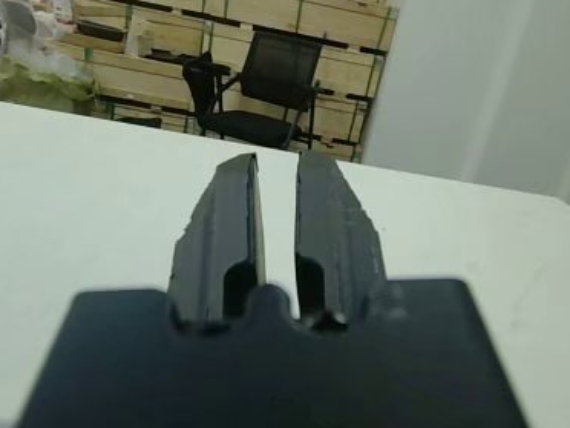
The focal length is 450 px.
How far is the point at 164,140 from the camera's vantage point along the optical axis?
609 millimetres

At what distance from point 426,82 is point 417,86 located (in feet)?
0.163

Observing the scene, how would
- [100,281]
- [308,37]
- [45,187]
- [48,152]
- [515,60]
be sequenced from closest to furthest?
[100,281] < [45,187] < [48,152] < [515,60] < [308,37]

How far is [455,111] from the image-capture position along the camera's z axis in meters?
2.296

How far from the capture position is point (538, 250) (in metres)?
0.482

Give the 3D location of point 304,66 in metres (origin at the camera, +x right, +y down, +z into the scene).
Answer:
(0.100, -0.770, 2.333)

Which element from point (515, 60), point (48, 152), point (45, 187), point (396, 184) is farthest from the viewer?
point (515, 60)

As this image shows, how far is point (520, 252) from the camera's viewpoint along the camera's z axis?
0.466 metres

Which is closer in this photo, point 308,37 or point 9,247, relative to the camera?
point 9,247

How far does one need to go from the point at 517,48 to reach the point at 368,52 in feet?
2.487

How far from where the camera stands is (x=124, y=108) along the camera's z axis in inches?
103.04

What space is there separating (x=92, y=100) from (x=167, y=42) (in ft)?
1.772

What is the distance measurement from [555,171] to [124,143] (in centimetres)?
236.0

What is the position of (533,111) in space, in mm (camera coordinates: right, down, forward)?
(1224, -506, 2216)

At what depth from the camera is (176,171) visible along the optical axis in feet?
1.631

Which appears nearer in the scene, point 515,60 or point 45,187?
point 45,187

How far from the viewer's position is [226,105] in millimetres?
2597

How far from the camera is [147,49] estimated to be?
100.53 inches

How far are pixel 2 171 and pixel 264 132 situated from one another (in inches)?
70.76

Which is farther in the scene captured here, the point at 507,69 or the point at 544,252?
the point at 507,69

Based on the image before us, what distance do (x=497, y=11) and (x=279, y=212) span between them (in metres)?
2.170

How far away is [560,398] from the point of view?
25.5 centimetres

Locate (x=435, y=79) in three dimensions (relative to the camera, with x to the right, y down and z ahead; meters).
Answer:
(0.767, -0.686, 2.276)
